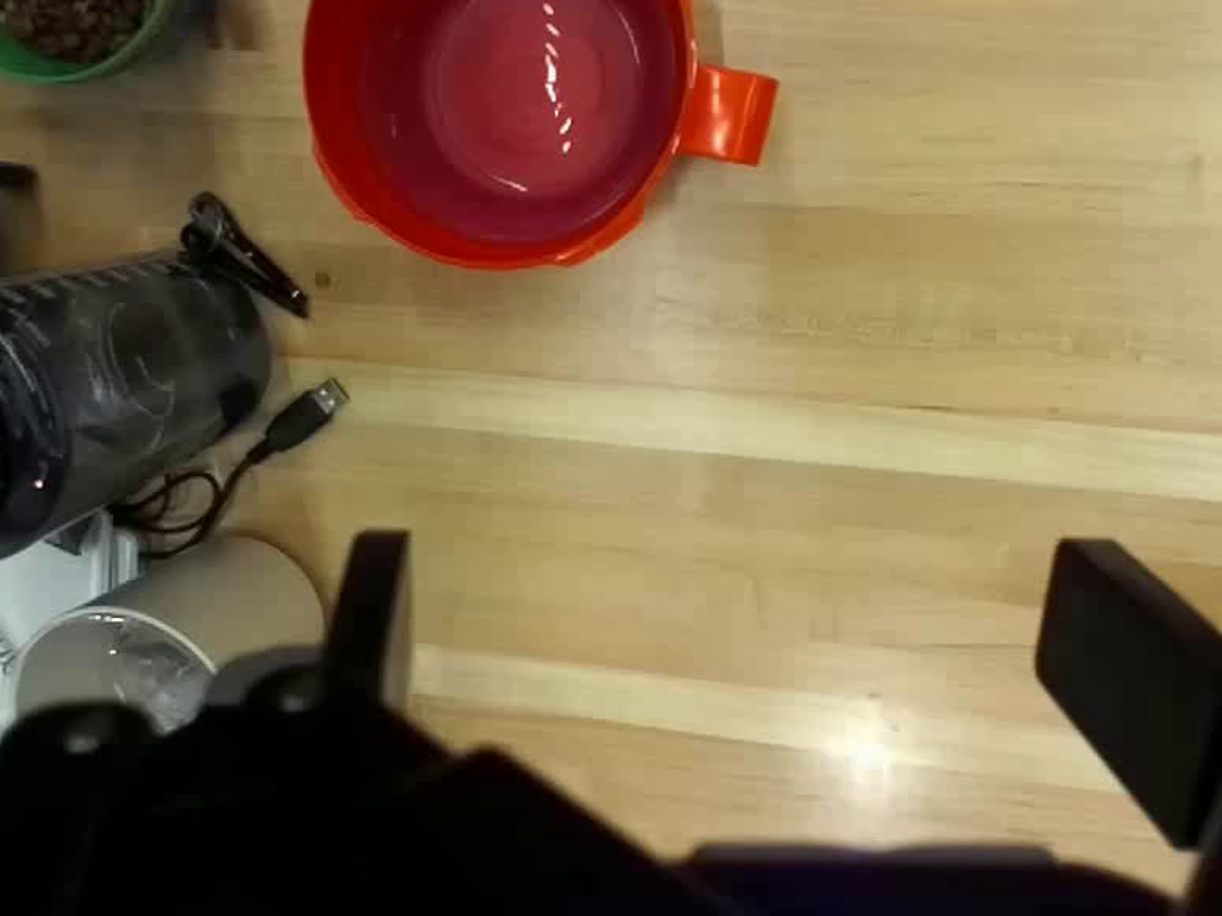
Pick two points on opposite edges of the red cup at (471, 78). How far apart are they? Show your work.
True size ≈ 16.5 cm
Edges: (303, 78), (768, 78)
Apparent size = 768 − 303 = 465 px
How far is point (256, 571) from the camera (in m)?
0.52
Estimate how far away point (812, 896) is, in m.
0.09
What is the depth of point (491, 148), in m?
0.48
